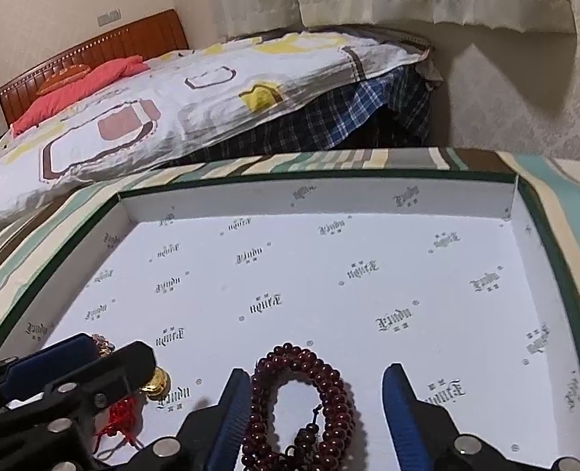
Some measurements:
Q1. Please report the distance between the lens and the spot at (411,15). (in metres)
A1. ~0.700 metres.

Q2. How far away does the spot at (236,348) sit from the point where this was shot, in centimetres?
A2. ~17.9 centimetres.

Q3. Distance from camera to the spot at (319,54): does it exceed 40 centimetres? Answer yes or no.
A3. Yes.

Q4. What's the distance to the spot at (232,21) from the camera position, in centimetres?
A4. ~132.7 centimetres.

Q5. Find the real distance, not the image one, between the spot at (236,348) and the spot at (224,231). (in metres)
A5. ~0.114 metres.

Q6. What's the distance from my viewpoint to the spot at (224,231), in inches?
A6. ~10.8 inches.

